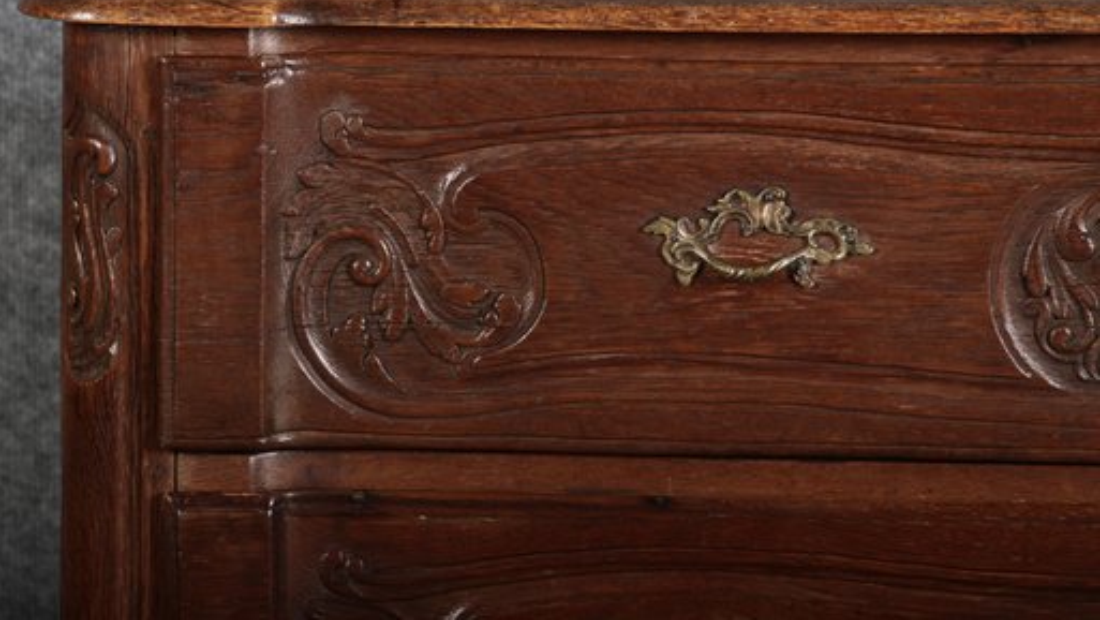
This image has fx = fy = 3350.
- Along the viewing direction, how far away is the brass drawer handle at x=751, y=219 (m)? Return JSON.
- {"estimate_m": 1.74}
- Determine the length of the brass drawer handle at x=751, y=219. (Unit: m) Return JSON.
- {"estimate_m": 0.12}
